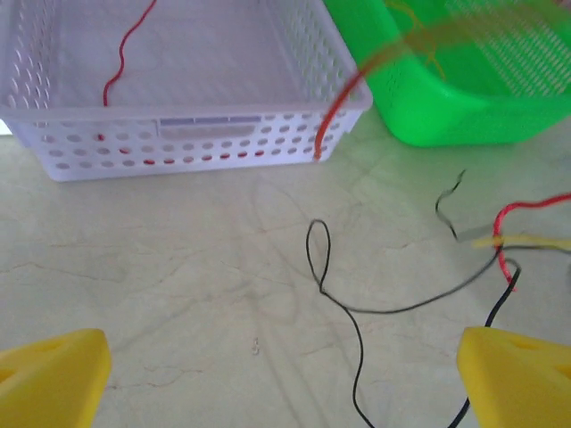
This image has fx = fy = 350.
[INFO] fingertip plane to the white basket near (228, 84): 31.9 cm.
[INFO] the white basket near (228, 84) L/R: Left.
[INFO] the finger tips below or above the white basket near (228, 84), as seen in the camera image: Below.
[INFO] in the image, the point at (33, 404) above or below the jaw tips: Below.
